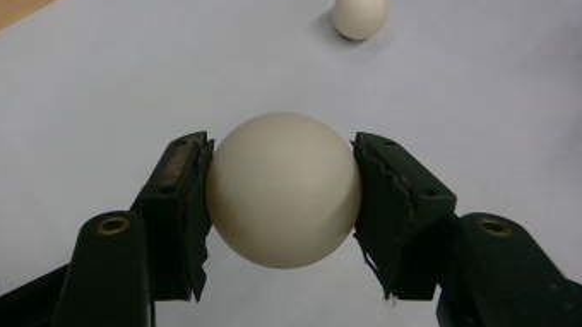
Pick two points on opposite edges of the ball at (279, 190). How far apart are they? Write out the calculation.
True span ≈ 3.7 cm
Opposite edges: (206, 190), (360, 190)
Span in the image = 360 - 206 = 154 px
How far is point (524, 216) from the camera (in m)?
0.23
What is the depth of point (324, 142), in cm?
8.8
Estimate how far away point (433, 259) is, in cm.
7.4
